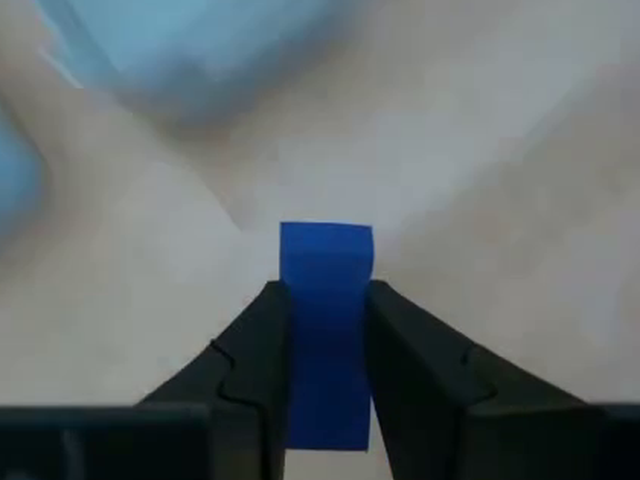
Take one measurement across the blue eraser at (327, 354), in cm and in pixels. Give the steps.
Real size ≈ 4.6 cm
Edges: (327, 223), (327, 448)
Size in pixels = 448 − 223 = 225 px
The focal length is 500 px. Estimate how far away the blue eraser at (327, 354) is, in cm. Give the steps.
Depth = focal length × real size ÷ size in pixels = 500 × 4.6 ÷ 225 = 10.2 cm
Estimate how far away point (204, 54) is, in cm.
24.0
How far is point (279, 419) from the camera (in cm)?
7.6
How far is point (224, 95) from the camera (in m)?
0.24
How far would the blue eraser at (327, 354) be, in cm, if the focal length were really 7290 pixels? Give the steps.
Depth = focal length × real size ÷ size in pixels = 7290 × 4.6 ÷ 225 = 149.0 cm
